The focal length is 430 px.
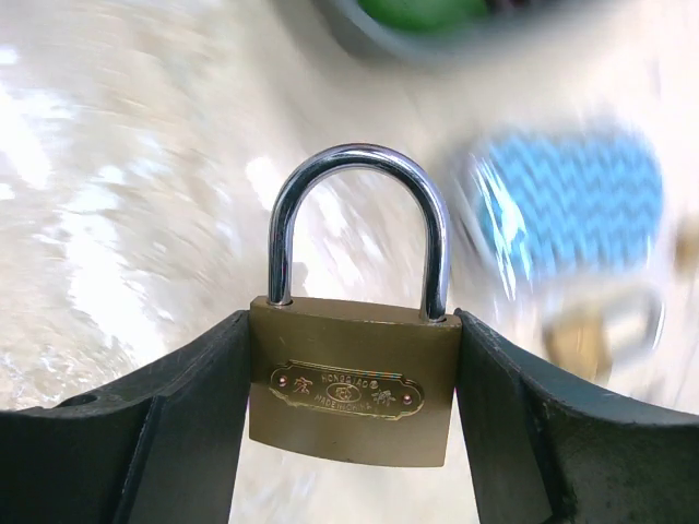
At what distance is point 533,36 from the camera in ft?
1.030

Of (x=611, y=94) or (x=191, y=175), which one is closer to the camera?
(x=191, y=175)

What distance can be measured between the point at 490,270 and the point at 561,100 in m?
0.165

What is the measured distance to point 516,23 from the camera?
28.0 cm

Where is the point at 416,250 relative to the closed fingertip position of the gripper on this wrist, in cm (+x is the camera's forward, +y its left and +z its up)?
(14.7, -4.2, 3.0)

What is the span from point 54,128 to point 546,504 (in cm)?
27.4

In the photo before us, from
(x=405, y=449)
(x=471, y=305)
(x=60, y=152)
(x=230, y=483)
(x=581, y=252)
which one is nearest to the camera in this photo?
(x=230, y=483)

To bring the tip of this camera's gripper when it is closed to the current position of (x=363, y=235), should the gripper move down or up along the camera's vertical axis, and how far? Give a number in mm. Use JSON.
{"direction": "up", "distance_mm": 40}

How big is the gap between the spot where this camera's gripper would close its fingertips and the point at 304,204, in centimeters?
13.8

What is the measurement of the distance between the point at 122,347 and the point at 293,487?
14.0 cm

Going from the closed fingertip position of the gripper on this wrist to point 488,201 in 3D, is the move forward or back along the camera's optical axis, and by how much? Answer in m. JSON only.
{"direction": "forward", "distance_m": 0.101}

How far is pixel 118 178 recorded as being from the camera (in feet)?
0.781

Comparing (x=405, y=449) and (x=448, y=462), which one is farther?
(x=448, y=462)

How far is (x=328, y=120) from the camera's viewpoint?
0.272 m

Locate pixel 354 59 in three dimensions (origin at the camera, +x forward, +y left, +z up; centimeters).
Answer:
(27.4, 0.2, 13.4)

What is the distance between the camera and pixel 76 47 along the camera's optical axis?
0.747 feet

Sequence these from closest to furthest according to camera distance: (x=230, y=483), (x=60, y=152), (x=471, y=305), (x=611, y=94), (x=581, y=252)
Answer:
(x=230, y=483) → (x=60, y=152) → (x=581, y=252) → (x=471, y=305) → (x=611, y=94)

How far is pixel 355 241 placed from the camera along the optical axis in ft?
0.927

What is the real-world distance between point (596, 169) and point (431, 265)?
202 mm

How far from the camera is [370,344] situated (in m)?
0.128

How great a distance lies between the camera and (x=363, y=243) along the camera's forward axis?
28.4cm

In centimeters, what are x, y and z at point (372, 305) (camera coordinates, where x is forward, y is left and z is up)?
(14.0, -0.5, -1.2)

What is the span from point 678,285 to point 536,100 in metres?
0.215

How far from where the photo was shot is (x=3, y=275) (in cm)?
22.5

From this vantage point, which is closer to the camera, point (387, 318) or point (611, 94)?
point (387, 318)

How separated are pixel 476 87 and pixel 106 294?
0.899 feet

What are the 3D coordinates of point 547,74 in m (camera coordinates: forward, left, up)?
(0.320, -0.142, 0.146)
